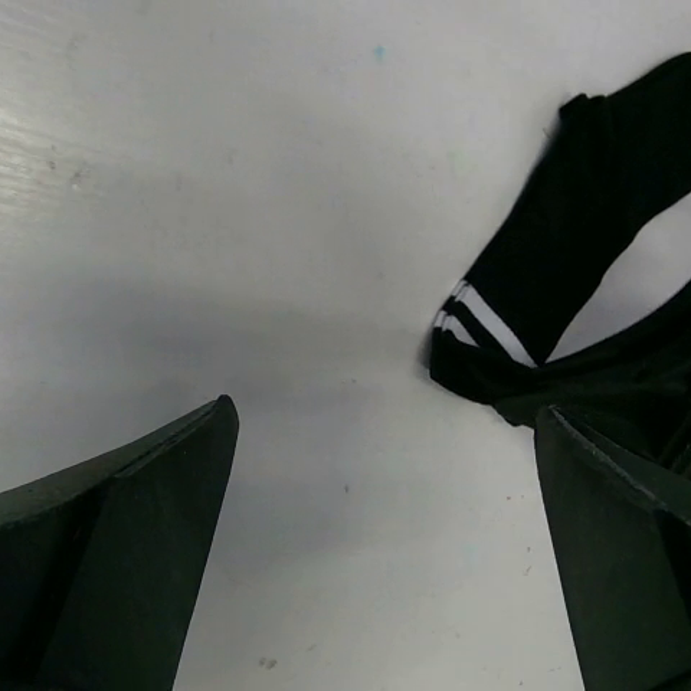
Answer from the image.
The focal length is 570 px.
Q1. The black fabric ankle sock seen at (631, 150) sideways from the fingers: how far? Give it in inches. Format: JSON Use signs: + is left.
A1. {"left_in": -5.2}

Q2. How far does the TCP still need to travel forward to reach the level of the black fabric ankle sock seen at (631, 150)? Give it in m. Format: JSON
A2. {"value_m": 0.212}

